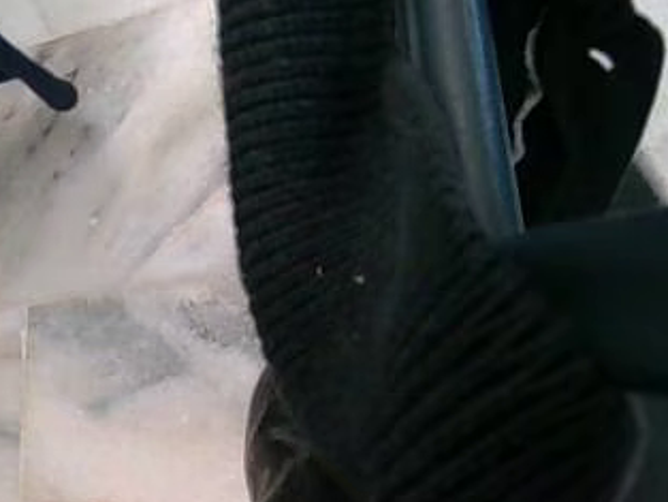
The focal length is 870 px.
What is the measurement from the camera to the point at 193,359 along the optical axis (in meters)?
0.808

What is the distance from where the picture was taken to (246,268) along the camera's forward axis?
0.069 m

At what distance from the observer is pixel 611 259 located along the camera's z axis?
0.070 meters

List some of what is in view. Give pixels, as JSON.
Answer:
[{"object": "blue hanger", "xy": [451, 5]}]

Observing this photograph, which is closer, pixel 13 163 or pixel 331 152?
pixel 331 152

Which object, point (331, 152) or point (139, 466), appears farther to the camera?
point (139, 466)

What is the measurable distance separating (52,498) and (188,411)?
0.164 meters

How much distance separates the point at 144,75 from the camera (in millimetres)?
920

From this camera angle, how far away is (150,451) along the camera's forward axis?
2.601ft

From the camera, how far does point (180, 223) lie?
85.4cm

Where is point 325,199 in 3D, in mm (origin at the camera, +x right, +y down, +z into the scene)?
(-1, -4, 66)

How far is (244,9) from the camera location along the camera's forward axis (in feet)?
0.224

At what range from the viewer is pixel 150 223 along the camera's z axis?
864mm

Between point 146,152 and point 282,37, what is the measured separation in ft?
2.784

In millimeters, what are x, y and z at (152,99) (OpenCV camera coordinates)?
(-190, -157, 909)

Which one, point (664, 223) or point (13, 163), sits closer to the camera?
point (664, 223)

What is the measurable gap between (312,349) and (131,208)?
838mm

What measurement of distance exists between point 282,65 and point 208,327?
2.493ft
